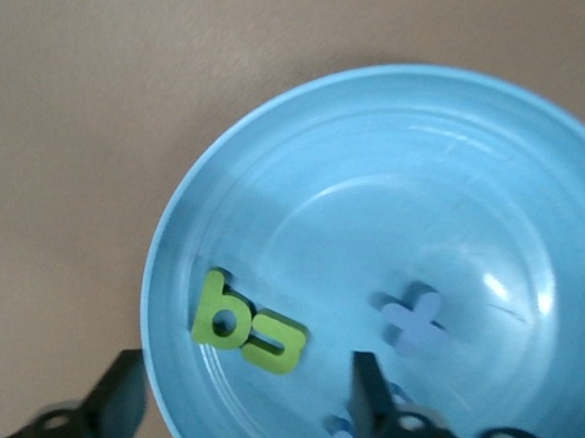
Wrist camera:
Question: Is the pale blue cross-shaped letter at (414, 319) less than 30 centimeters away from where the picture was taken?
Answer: Yes.

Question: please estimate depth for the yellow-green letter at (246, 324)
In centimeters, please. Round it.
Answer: Somewhere near 21 centimeters.

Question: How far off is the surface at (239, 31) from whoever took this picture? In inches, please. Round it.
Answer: It's roughly 8 inches from the lens.

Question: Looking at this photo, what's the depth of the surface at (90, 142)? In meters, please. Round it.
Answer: Roughly 0.21 meters.

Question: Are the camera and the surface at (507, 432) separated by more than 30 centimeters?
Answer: No.

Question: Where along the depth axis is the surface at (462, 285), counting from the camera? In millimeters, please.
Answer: About 201 millimeters.

